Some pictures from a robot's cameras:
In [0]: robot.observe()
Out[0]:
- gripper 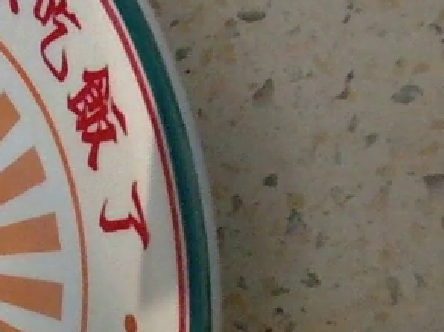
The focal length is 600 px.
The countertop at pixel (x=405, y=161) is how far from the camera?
3.2in
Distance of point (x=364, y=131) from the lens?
3.3in
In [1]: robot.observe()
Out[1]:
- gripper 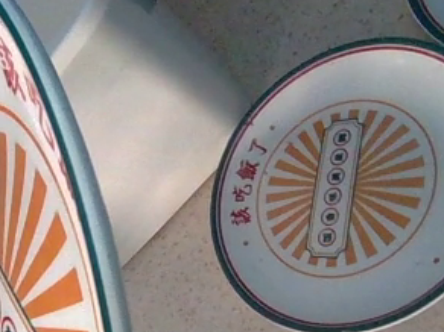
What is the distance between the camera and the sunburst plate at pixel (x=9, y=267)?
5.4in
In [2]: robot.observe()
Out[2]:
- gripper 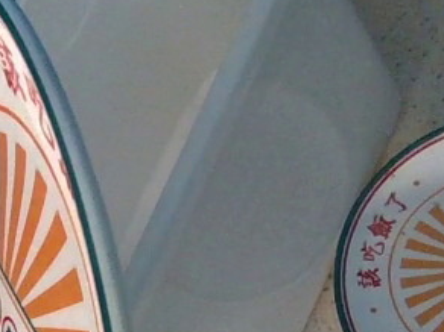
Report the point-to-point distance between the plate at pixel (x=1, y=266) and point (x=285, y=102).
7.5in
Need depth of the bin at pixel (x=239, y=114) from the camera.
10.7in
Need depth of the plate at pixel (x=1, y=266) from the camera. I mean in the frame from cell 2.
5.6in
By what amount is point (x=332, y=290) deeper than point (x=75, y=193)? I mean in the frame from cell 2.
12.3in
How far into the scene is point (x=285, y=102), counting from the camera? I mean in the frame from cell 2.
11.9in
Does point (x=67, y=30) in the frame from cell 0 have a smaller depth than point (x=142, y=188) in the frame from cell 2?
yes
